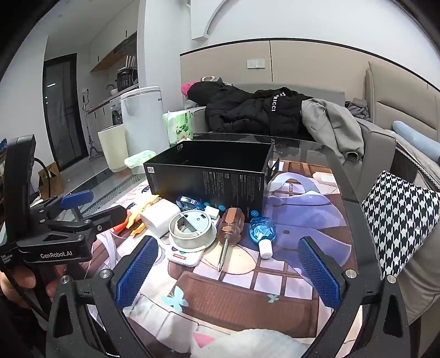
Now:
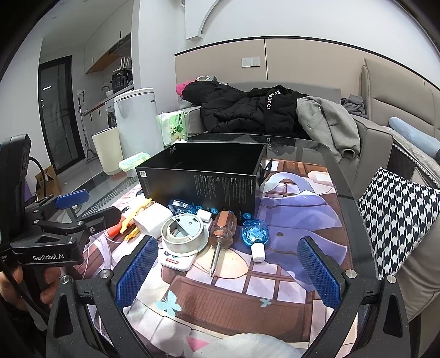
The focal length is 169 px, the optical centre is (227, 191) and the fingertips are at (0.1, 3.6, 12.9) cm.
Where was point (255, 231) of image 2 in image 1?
[263, 228]
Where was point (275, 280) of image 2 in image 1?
[282, 276]
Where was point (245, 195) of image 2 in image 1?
[253, 193]
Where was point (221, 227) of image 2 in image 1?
[229, 223]
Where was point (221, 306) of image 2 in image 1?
[228, 301]
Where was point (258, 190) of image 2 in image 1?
[265, 189]
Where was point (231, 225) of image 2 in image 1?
[238, 222]
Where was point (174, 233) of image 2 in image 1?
[182, 229]
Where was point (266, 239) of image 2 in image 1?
[273, 236]
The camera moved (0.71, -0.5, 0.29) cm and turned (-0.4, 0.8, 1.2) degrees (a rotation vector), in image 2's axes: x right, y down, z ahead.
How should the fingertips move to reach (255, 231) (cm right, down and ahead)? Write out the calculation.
Match in image 1: (263, 228)
Lens distortion: small
Without the rotation = (263, 228) rotated by (0.4, -0.8, -1.2) degrees = (261, 226)
Parallax in x = 261 - 255 = 6 px, too small to triangulate
Depth ≈ 18.6 cm
Right of the camera ≈ 3.2 cm
Down from the camera ≈ 4.6 cm
From the fingertips = (right, down, depth) - fingertips = (3.2, 4.6, 18.6) - (0.1, 3.6, 12.9) = (3.1, 1.0, 5.7) cm
Between the fingers? no
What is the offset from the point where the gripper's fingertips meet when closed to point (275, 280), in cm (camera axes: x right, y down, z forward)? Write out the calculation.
Match in image 1: (282, 276)
Lens distortion: too large to triangulate
Depth ≈ 14.5 cm
Right of the camera ≈ 4.7 cm
Down from the camera ≈ 8.8 cm
From the fingertips = (right, down, depth) - fingertips = (4.7, 8.8, 14.5) - (0.1, 3.6, 12.9) = (4.6, 5.2, 1.6) cm
Between the fingers? no
